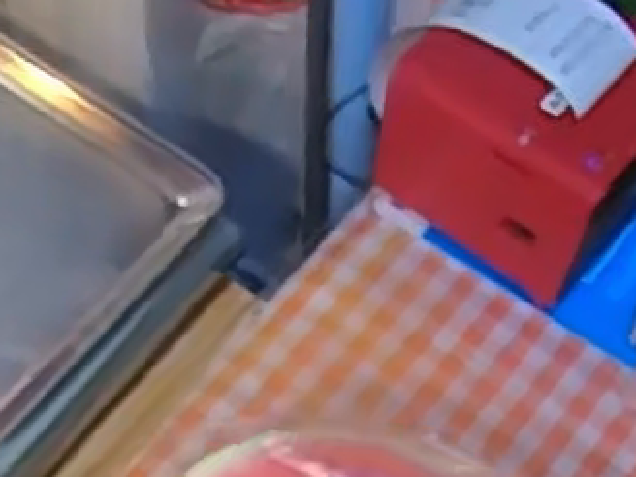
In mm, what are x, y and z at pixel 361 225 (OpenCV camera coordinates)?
(24, -7, 787)

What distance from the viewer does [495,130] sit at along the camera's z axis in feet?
2.228

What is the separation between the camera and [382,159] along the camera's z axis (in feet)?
2.475

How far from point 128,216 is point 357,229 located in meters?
0.153

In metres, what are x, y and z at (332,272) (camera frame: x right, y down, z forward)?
(0.008, 0.019, 0.764)

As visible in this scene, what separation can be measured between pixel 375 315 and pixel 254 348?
0.067m

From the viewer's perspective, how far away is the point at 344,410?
0.712 metres

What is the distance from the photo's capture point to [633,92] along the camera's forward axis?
0.682 metres

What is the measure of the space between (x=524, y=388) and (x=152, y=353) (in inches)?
10.02

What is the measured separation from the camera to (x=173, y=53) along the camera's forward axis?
0.885m

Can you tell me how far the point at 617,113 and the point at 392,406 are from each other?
183 mm

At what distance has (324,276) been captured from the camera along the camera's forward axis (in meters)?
0.762

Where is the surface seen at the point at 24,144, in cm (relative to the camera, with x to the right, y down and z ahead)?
(-18.3, -5.9, 85.7)

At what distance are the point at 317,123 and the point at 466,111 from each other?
0.806ft

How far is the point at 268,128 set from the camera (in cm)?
101.2

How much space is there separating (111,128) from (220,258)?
0.109 meters

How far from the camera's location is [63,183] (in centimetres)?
85.0

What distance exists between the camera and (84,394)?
79.9 centimetres
